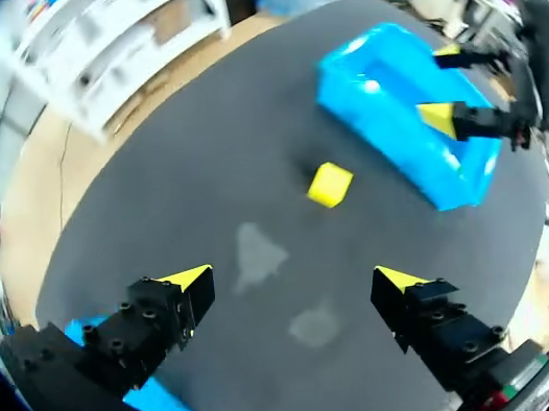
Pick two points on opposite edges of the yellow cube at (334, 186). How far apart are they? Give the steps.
Actual size ≈ 3.5 cm
Edges: (314, 178), (346, 192)
Size in the image = √((346 − 314)² + (192 − 178)²) = 35 px
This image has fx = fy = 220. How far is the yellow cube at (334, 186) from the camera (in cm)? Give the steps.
Depth = focal length × actual size / size in the image = 220 × 3.5 / 35 = 22.0 cm
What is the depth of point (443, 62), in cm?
16.8
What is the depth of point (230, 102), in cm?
27.0
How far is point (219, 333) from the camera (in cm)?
19.8
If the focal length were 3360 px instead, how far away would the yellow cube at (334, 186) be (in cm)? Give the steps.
Depth = focal length × actual size / size in the image = 3360 × 3.5 / 35 = 336.0 cm
